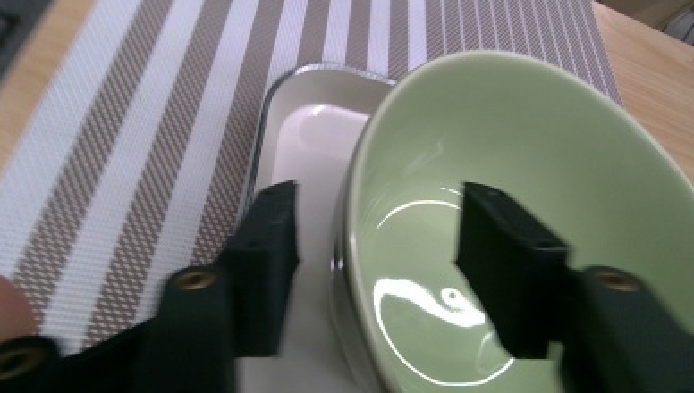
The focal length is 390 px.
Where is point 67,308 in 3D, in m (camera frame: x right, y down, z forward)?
(-0.080, 0.032, 0.110)

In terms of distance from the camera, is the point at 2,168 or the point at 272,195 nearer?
the point at 272,195

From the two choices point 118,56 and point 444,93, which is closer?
point 444,93

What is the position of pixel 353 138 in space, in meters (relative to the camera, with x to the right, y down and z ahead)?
(0.003, -0.025, 0.167)

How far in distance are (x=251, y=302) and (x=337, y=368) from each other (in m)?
0.069

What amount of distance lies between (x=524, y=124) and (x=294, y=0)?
12.6 centimetres

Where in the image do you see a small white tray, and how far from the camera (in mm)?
(304, 127), 160 mm

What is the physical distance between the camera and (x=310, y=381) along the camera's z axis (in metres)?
0.124

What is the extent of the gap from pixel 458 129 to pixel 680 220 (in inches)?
2.91

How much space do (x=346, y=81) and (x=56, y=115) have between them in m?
0.105

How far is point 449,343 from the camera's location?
14.5 cm

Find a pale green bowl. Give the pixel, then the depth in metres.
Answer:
(519, 156), 0.144 metres

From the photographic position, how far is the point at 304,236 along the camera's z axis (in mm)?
143

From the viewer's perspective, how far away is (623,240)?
13.3cm

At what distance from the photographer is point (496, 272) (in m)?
0.082

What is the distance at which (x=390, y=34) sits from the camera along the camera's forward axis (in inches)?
8.03

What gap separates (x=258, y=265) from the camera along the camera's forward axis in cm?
7.1

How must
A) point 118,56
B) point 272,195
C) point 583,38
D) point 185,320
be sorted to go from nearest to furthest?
point 185,320, point 272,195, point 118,56, point 583,38

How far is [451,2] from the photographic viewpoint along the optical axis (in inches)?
9.27
